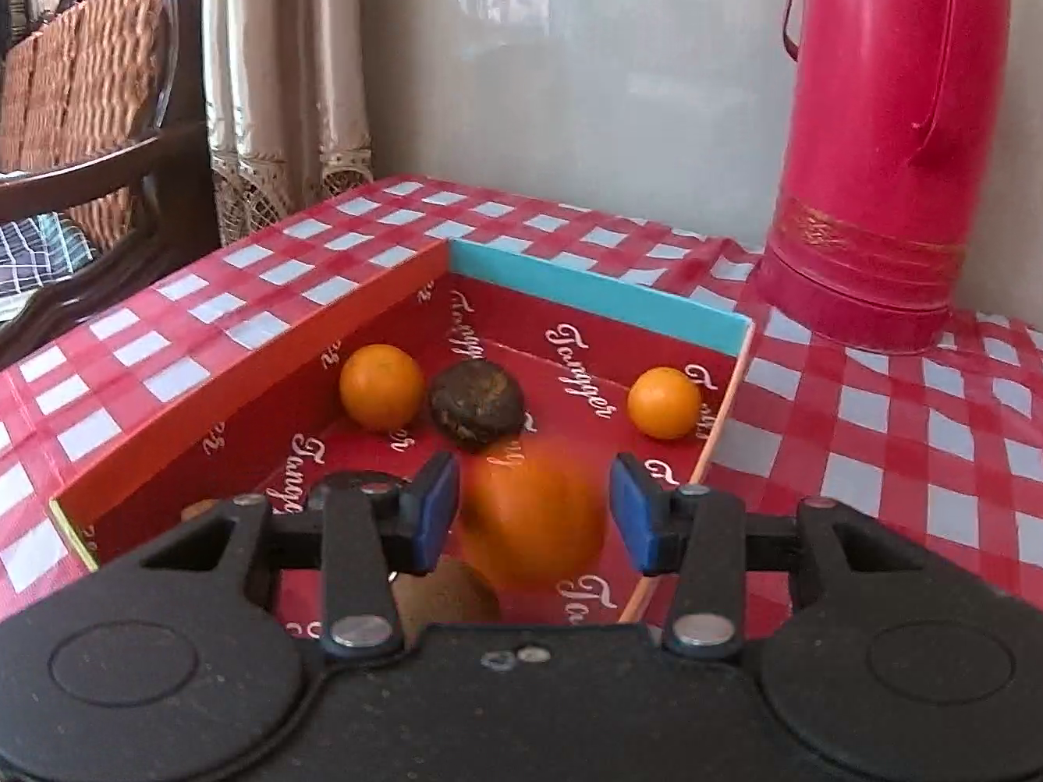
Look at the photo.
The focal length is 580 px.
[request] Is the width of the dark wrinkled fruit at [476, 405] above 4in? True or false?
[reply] False
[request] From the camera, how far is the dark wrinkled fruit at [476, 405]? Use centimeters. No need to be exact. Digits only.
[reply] 24
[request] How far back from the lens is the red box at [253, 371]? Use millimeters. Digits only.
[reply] 210
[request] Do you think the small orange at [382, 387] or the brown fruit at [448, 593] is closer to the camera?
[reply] brown fruit
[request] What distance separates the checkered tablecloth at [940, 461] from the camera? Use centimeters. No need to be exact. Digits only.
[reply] 24
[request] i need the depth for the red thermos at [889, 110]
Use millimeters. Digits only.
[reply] 265
